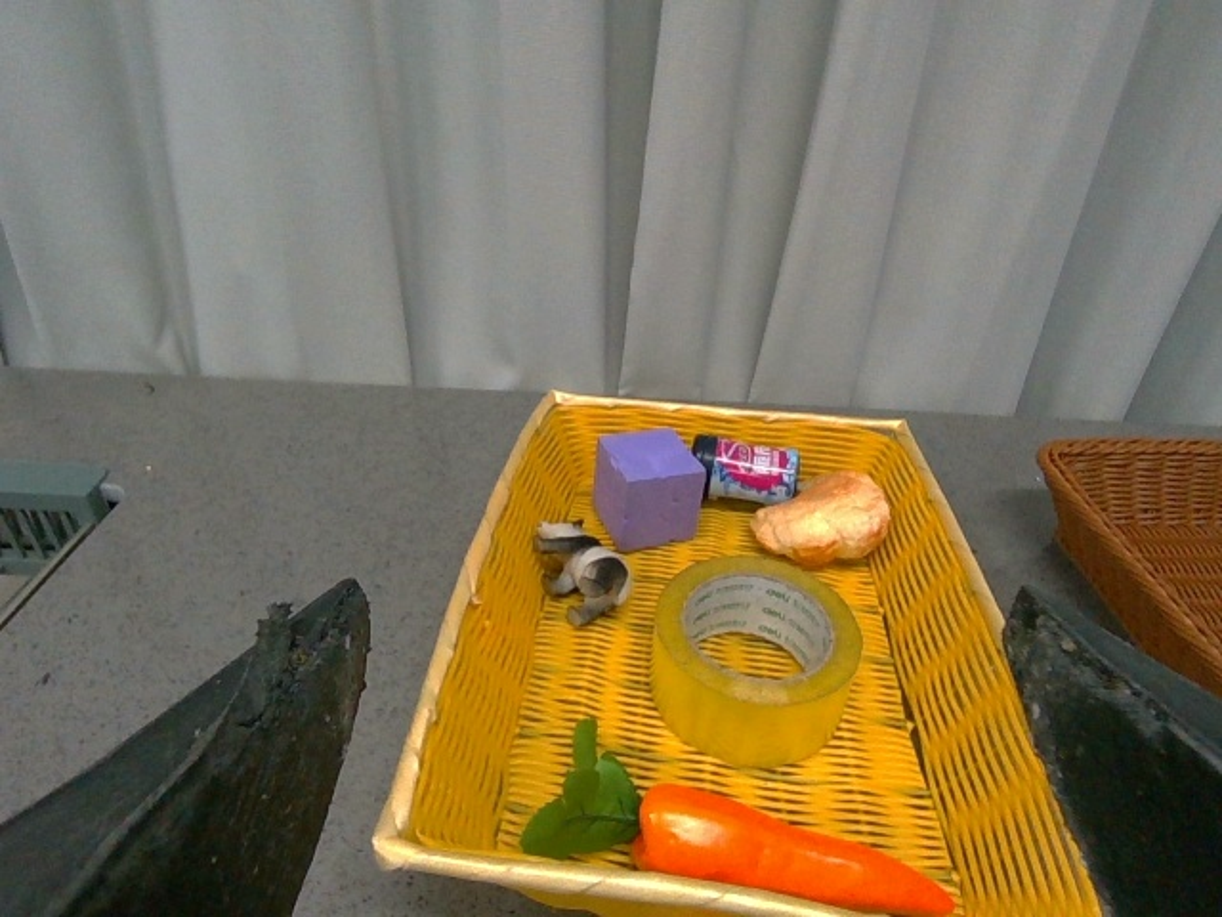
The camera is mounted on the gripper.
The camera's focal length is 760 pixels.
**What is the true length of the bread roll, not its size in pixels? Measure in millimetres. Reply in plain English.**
Roughly 87 millimetres.

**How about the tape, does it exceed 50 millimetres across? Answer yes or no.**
Yes.

